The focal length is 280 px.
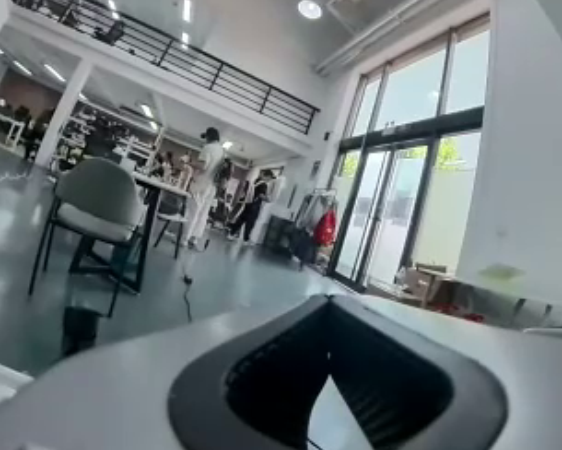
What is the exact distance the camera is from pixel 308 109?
674.1cm

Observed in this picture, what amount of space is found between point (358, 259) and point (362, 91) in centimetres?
402.6

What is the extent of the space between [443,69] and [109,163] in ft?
15.187

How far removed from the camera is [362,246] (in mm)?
4404

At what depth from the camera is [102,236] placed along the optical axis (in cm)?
146.5

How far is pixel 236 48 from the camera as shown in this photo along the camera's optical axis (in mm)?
5829

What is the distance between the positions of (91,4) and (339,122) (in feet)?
22.318

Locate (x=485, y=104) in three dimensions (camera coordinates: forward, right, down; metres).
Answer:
(2.379, 2.282, -1.281)

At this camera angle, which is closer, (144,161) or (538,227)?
(538,227)

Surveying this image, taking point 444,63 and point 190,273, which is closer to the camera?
point 190,273

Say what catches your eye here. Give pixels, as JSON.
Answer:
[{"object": "chair", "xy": [102, 220]}]

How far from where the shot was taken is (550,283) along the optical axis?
5.282ft

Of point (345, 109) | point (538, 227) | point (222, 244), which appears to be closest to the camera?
point (538, 227)

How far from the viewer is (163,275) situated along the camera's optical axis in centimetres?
246.9

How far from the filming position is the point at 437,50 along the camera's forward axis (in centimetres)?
368.2

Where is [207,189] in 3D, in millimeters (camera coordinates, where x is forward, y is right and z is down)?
(3774, -1003, -465)

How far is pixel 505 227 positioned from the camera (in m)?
2.041

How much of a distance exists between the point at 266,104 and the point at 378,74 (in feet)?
9.168
